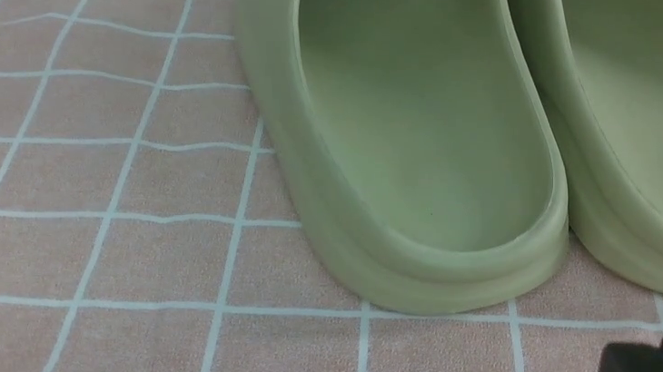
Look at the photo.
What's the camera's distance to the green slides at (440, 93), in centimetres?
Around 32.3 cm

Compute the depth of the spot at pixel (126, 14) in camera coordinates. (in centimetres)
Around 40.4 cm

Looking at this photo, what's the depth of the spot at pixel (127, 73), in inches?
Around 14.6 in

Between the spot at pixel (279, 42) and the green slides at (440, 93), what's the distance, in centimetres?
Around 6.6 cm

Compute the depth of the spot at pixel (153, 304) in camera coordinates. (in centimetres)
Around 27.6 cm

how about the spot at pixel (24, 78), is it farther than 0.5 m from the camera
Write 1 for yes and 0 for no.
0

